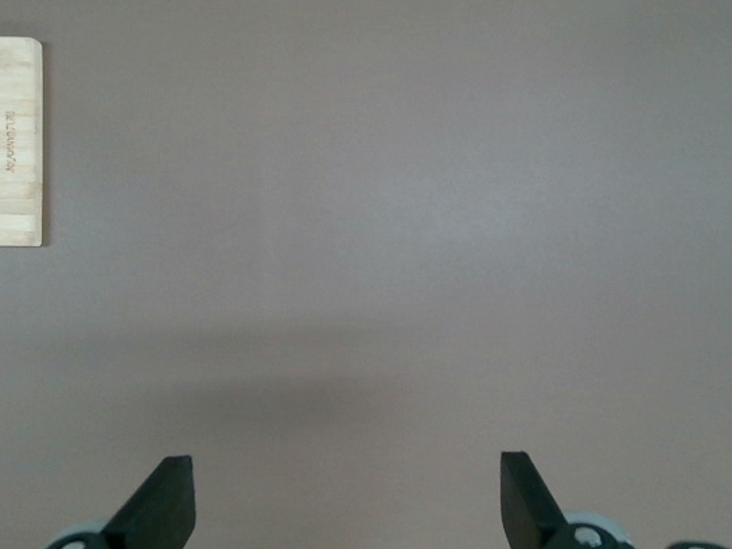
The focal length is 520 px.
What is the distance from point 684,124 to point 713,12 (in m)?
0.133

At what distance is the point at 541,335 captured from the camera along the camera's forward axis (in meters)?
0.609

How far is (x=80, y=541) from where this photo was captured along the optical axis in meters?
0.111

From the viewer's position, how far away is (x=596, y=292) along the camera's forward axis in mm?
605

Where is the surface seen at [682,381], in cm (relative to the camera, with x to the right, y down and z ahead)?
(37.8, 12.8, 60.4)

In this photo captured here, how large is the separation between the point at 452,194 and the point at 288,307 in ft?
0.769

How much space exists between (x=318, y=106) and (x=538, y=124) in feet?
0.848

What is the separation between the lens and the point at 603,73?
594 mm

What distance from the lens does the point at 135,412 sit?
2.076ft

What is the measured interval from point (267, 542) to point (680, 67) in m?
0.748

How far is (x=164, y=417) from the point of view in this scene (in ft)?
2.072

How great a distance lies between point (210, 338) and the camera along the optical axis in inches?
24.63

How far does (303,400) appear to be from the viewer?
0.624 metres

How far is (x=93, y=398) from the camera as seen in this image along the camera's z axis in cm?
63.4

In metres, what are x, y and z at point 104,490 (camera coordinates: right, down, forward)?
(-0.317, 0.262, 0.638)

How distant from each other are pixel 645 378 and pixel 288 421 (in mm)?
428

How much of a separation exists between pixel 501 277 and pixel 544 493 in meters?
0.500

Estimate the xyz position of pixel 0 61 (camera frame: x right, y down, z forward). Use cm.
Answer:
(-42.1, -24.6, 60.9)
